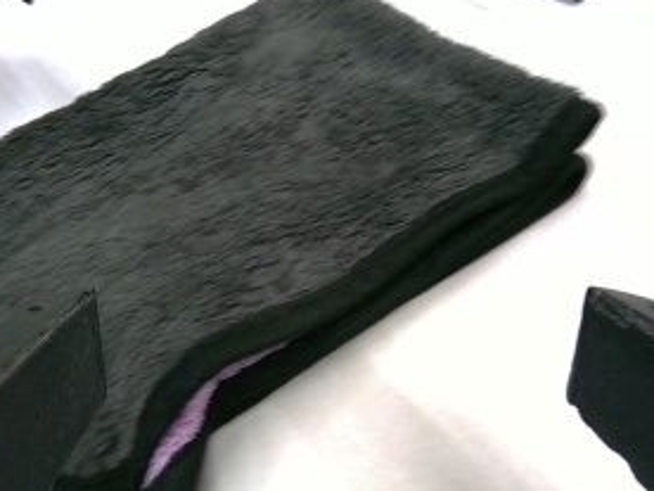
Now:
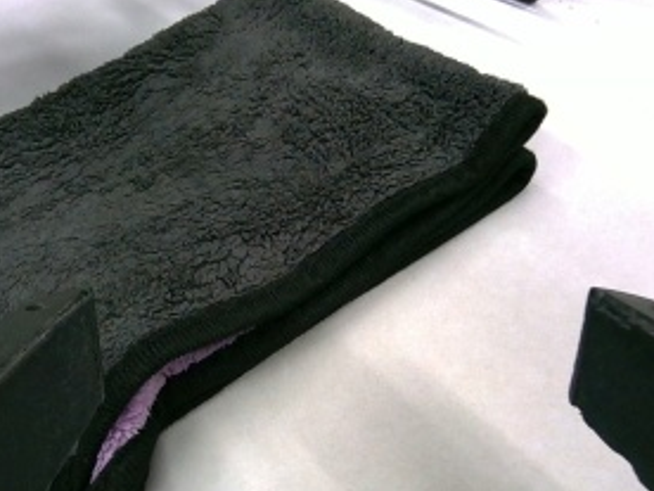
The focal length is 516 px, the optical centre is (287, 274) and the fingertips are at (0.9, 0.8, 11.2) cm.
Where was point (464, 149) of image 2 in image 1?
[519, 152]
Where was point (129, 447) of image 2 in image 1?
[184, 452]
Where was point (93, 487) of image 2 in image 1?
out of view
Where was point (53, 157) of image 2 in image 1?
[96, 157]
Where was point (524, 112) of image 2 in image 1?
[583, 116]
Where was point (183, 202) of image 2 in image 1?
[230, 204]
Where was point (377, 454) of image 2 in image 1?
[427, 462]
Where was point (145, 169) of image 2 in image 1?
[191, 169]
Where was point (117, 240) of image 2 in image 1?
[165, 242]
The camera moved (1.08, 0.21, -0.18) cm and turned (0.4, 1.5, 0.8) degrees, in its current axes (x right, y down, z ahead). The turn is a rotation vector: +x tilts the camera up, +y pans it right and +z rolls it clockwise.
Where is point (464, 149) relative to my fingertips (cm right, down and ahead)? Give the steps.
Match in image 1: (519, 152)
Lens distortion: small
Corrected for the turn = (519, 152) rotated by (-0.4, -1.5, -0.8) degrees = (501, 154)
Shift in x = 501 − 464 = 37 px
Pixels from centre = 501 − 287 = 214 px
Depth = (focal length × move right − pixels from centre × move ahead) / shift = (516 × 1.08 − 214 × (-0.18)) / 37 = (557.28 − (-38.52)) / 37 = 595.8 / 37 = 16.1 cm
Right of the camera = (x − centre x) × depth / focal length = (464 − 287) × 16.1 / 516 = 5.5 cm
Down from the camera = (y − centre y) × depth / focal length = (149 − 274) × 16.1 / 516 = -3.9 cm
Offset = (right, down, depth) − fingertips = (5.5, -3.9, 16.1) − (0.9, 0.8, 11.2) = (4.6, -4.7, 4.9) cm
Would closing now pinch that exact spot? no
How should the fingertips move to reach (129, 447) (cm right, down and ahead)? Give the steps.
Match in image 1: (184, 452)
Lens distortion: small
Corrected for the turn = (184, 452) rotated by (-0.4, -1.5, -0.8) degrees = (172, 459)
Shift in x = 172 − 129 = 43 px
Pixels from centre = 172 − 287 = -115 px
Depth = (focal length × move right − pixels from centre × move ahead) / shift = (516 × 1.08 − (-115) × (-0.18)) / 43 = (557.28 − 20.7) / 43 = 536.58 / 43 = 12.5 cm
Right of the camera = (x − centre x) × depth / focal length = (129 − 287) × 12.5 / 516 = -3.8 cm
Down from the camera = (y − centre y) × depth / focal length = (447 − 274) × 12.5 / 516 = 4.2 cm
Offset = (right, down, depth) − fingertips = (-3.8, 4.2, 12.5) − (0.9, 0.8, 11.2) = (-4.7, 3.4, 1.3) cm
Would closing now pinch that exact spot? no
